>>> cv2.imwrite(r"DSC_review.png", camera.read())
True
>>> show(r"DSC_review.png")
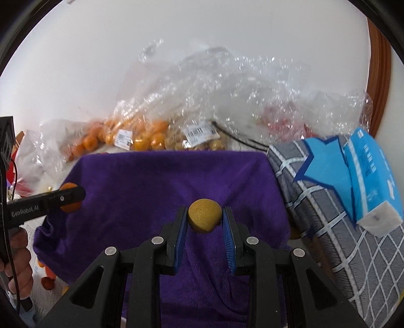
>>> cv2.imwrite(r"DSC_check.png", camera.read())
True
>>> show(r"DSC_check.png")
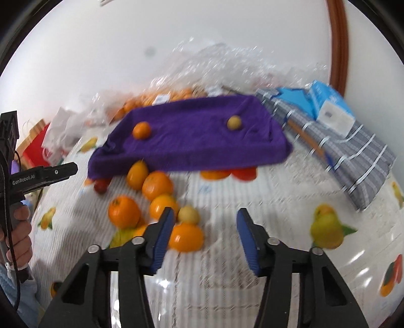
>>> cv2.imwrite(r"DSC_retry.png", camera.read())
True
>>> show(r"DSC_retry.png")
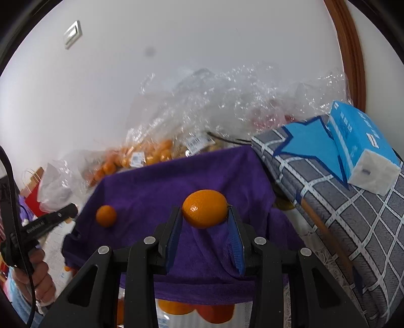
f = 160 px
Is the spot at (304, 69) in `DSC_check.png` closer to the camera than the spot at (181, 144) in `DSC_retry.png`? no
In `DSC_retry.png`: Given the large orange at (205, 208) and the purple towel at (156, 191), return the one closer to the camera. the large orange
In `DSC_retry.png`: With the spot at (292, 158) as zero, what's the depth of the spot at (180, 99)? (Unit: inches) 7.0 inches
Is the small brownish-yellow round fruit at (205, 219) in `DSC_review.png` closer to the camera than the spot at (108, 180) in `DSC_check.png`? yes
